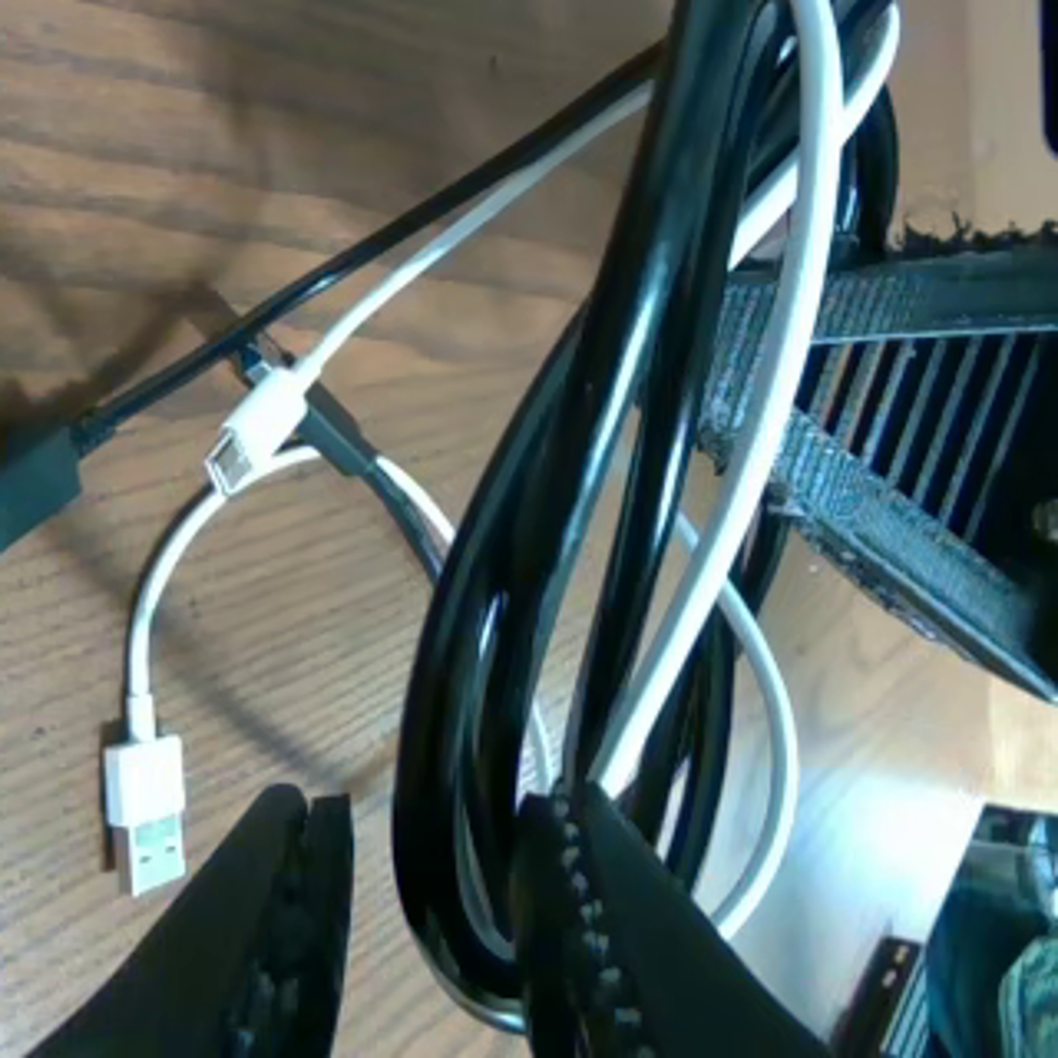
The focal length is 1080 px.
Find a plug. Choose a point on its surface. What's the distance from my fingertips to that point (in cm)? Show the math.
Where the fingertips would meet: pixel (425, 843), depth ≈ 9.5 cm
Plug: pixel (147, 781), depth ≈ 19.8 cm
Ahead = object depth − fingertip depth = 19.8 − 9.5 = 10.3 cm
Right of the fingertips ≈ -5.2 cm
Down from the fingertips ≈ 2.5 cm
Total distance = √(ahead² + right² + down²) = √(10.3² + (-5.2)² + 2.5²) = 11.8 cm
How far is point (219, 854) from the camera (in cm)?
7.7
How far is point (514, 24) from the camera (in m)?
0.305
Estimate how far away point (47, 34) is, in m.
0.182
